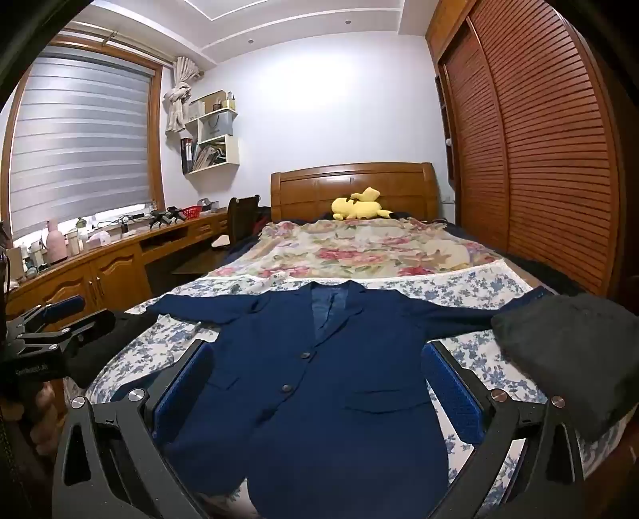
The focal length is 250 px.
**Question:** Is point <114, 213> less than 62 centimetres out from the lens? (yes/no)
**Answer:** No.

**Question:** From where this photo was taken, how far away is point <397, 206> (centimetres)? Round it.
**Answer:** About 200 centimetres.

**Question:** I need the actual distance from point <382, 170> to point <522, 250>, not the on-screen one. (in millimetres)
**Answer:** About 1452 millimetres.

